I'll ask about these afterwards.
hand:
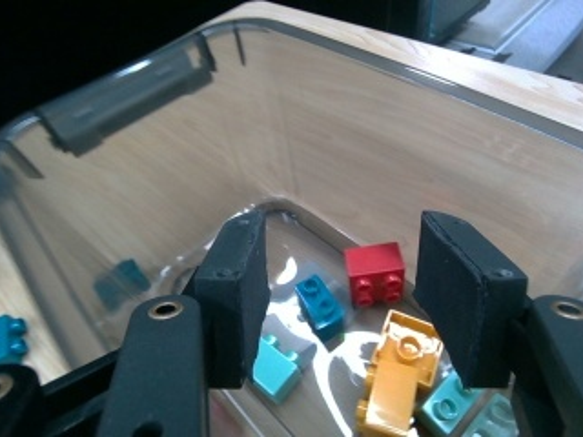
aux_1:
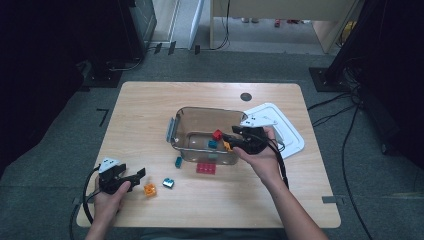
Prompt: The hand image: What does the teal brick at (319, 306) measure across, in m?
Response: 0.021

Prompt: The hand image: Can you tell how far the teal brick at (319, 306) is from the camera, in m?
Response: 0.219

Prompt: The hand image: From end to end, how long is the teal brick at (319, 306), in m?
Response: 0.035

